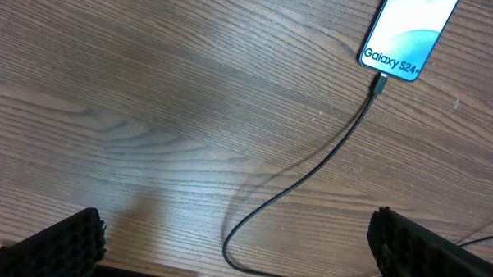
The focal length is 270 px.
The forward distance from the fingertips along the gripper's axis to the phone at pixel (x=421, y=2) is 22.5 centimeters.
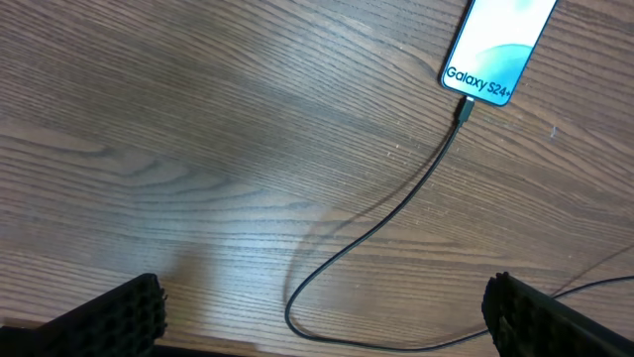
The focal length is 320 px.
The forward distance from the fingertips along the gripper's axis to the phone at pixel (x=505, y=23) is 23.4 centimeters.
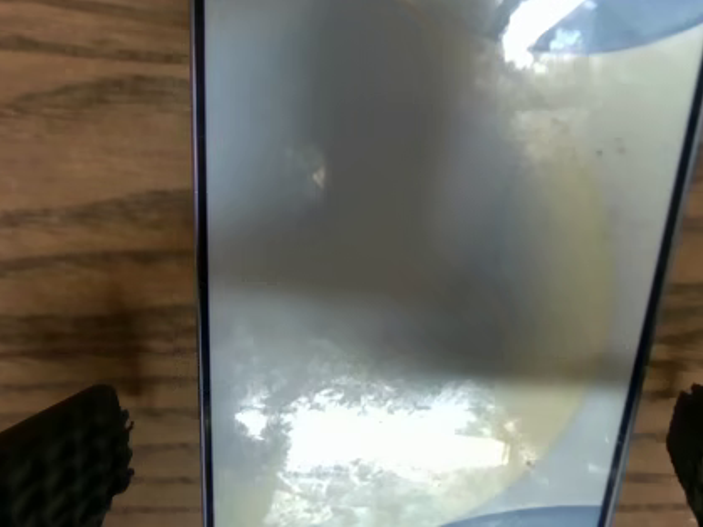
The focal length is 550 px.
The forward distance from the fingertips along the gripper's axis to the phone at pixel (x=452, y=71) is 1.8 centimeters.
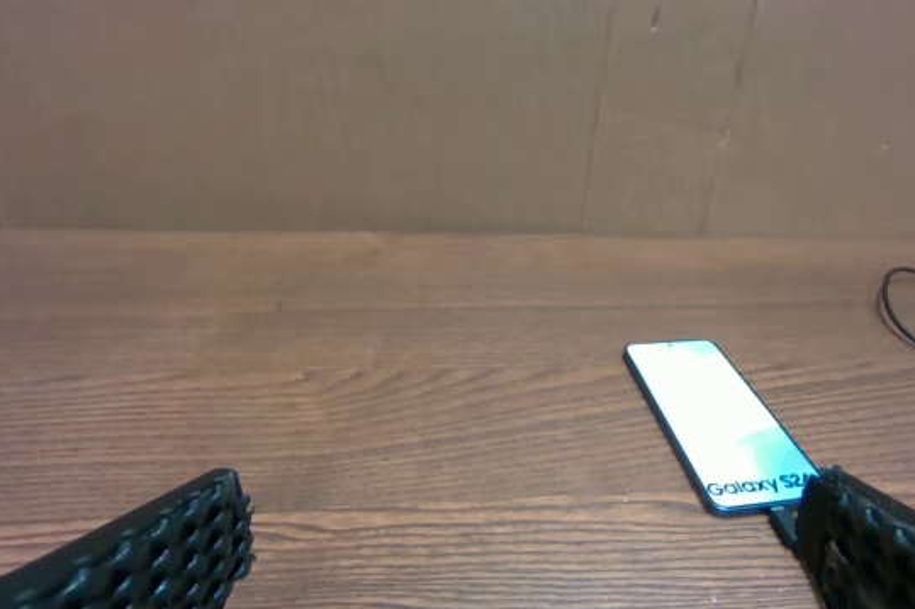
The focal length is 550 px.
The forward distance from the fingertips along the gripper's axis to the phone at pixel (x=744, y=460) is 18.0 centimeters.
